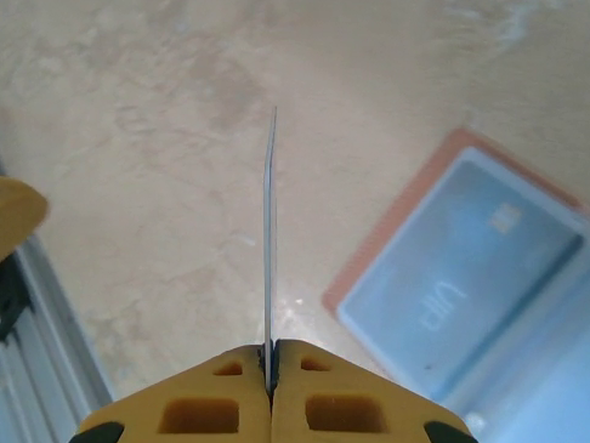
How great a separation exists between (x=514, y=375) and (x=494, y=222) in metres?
0.06

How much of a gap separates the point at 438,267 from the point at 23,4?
0.51 metres

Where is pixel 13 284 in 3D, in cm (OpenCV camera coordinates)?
(-23.3, 5.2, 38.6)

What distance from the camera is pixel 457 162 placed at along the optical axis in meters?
0.20

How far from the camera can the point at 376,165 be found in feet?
0.77

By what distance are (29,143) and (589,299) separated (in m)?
0.44

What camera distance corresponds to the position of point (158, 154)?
32.4 cm

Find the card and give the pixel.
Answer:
(271,245)

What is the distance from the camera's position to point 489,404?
18.8cm

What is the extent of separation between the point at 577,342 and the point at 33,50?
1.644 feet

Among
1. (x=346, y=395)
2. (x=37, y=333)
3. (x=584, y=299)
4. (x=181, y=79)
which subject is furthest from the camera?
(x=37, y=333)

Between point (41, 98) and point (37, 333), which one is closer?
point (37, 333)

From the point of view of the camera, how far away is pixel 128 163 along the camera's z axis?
0.34 m

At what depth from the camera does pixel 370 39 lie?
246 millimetres

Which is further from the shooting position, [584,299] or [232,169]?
[232,169]

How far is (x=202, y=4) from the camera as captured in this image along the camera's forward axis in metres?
0.32

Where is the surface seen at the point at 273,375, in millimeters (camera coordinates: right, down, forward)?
(-3, 25, 78)

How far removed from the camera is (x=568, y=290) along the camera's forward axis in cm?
17.8
